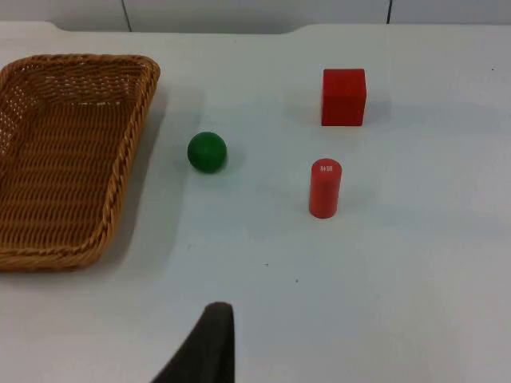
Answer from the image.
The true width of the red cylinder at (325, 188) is 3.0 cm.
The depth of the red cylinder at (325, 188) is 45.3 cm.
